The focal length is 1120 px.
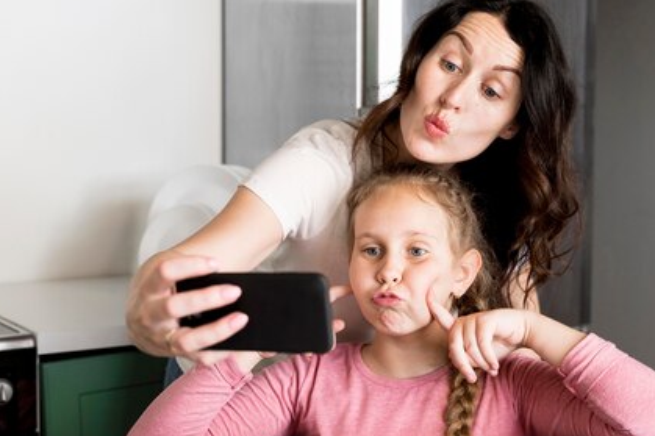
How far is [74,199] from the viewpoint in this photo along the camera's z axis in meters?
2.24

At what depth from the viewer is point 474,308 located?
142 cm

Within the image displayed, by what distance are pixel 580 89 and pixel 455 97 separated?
66cm

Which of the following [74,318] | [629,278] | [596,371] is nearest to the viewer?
[596,371]

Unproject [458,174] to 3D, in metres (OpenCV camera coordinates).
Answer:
(0.18, -0.06, 1.51)

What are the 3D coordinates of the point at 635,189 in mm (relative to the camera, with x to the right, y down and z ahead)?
(867, -79, 3152)

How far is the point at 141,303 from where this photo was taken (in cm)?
107

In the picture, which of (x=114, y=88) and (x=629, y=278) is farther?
(x=629, y=278)

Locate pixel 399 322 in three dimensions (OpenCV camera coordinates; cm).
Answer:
(8, 12, 127)

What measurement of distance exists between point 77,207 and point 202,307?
4.43 ft

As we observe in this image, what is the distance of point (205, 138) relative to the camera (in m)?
2.38

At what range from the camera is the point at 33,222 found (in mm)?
2207

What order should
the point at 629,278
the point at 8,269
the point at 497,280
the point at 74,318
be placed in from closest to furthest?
the point at 497,280, the point at 74,318, the point at 8,269, the point at 629,278

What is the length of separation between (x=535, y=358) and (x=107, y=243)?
1.17m

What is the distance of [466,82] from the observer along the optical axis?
1.40m

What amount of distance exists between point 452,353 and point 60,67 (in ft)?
4.22

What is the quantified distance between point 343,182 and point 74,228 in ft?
3.21

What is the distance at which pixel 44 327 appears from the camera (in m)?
1.69

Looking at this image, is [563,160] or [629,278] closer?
[563,160]

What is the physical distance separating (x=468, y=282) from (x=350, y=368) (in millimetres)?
175

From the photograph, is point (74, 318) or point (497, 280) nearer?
point (497, 280)

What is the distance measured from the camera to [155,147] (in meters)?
2.32

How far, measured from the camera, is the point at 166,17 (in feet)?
7.57
